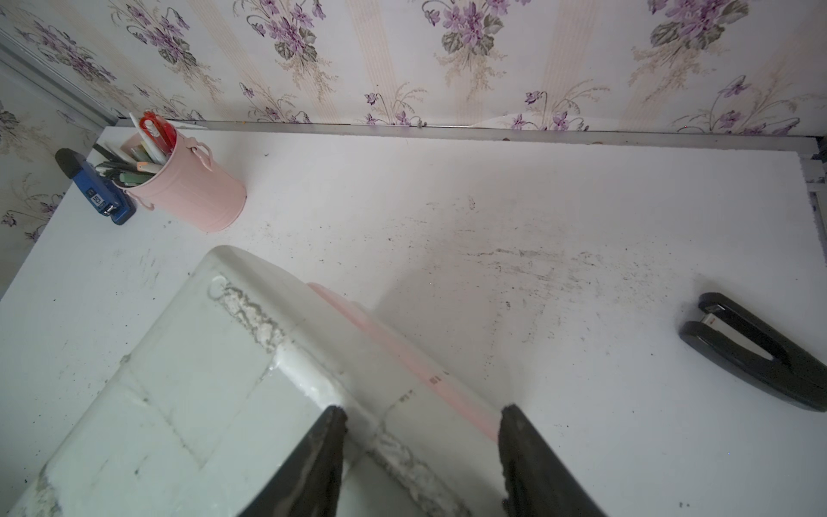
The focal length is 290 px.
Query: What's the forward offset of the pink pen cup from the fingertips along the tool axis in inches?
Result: 12.1 inches
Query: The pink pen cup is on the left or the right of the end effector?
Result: left
